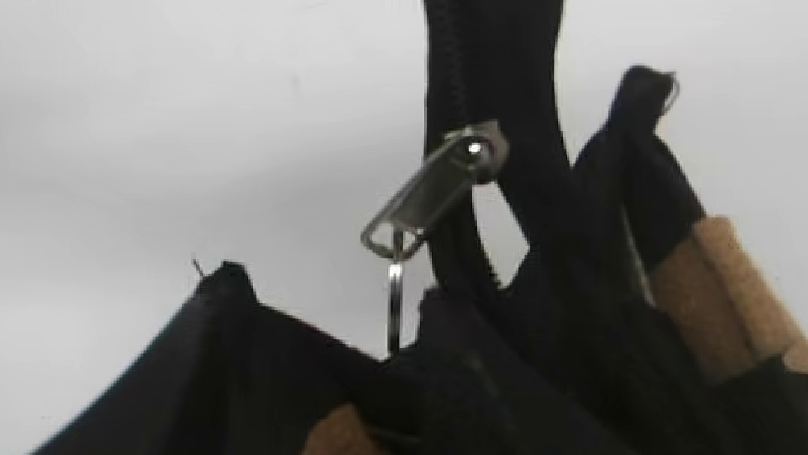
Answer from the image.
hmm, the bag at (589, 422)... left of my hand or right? right
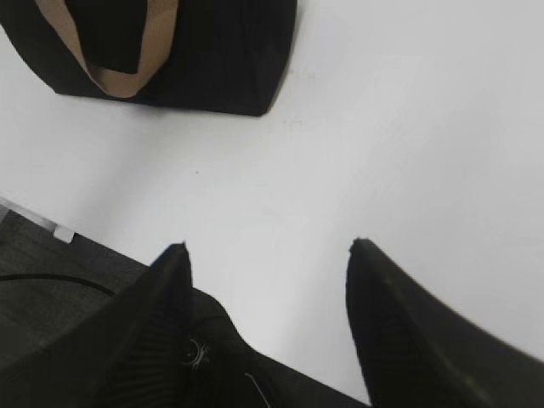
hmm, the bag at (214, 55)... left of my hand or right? left
